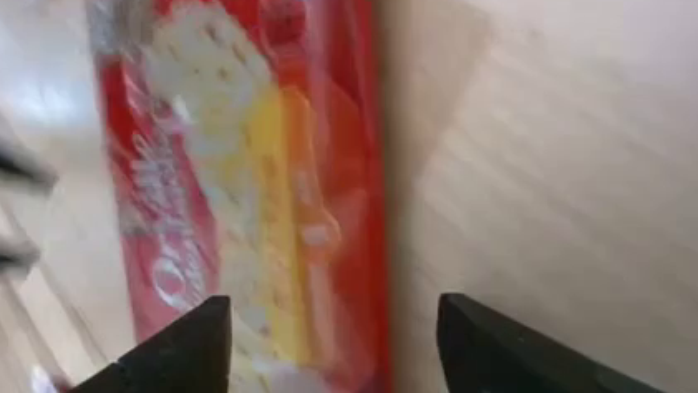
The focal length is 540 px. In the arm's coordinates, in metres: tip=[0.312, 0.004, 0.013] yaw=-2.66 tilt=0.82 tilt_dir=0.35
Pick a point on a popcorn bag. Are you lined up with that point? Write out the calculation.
Popcorn bag: pixel (229, 15)
Going straight down, the gripper lands at: (361, 302)
Gap right in the picture: about -0.036 m
Gap up in the picture: about 0.061 m
Picture right, in the arm's axes = (cos(yaw), sin(yaw)) = (cos(-2.66), sin(-2.66)) = (-0.886, -0.463)
Picture up, in the arm's axes = (-sin(yaw), cos(yaw)) = (0.463, -0.886)
Move = gap right * picture right + gap up * picture up = -0.036 * (-0.886, -0.463) + 0.061 * (0.463, -0.886) = (0.060, -0.037) m
New position = tip + move = (0.312, 0.004) + (0.060, -0.037) = (0.372, -0.033) m
Length of the move = sqrt(0.060^2 + (-0.037)^2) = 0.070 m
Lined up (within 0.02 m)? 0.070 >= 0.02, so no
